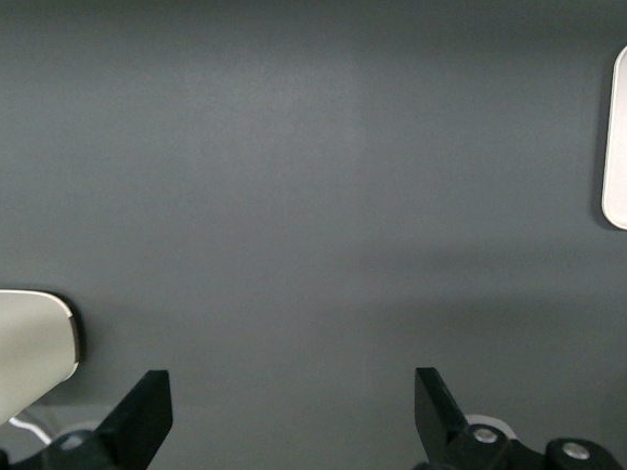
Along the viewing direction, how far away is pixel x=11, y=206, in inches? About 22.9 inches from the camera.
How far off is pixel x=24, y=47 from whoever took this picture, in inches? Its depth is about 21.3 inches.
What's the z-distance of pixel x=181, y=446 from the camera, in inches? Depth: 24.6 inches.
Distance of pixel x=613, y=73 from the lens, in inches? It's roughly 18.9 inches from the lens.
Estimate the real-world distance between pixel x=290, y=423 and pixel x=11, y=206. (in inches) Roughly 19.5 inches.
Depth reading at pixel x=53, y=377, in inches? The camera is 21.6 inches from pixel x=53, y=377.
